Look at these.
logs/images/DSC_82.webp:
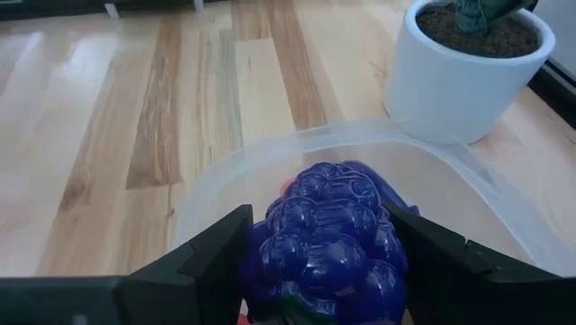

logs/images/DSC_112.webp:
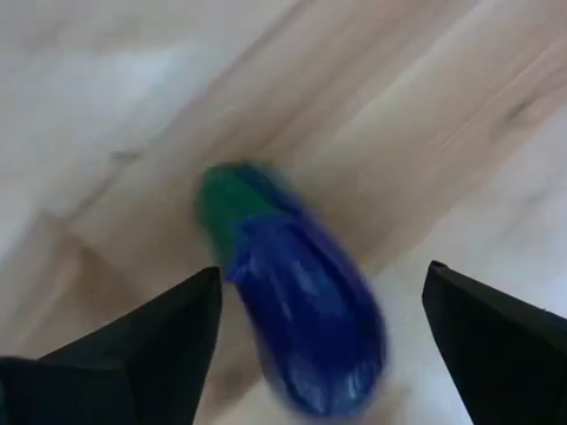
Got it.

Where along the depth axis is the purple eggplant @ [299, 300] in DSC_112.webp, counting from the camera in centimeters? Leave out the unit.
8.9
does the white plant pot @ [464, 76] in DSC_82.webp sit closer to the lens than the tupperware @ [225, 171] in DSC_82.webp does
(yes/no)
yes
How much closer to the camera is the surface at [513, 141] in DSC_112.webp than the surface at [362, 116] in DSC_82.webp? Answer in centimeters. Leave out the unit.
13.5
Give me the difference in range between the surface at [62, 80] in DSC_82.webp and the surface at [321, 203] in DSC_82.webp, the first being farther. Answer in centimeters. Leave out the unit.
20.6
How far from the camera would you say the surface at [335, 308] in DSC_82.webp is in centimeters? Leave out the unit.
6.7
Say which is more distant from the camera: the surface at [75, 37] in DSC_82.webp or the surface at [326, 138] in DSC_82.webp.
surface at [75, 37] in DSC_82.webp
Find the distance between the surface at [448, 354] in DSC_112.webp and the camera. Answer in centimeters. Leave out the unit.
9.2
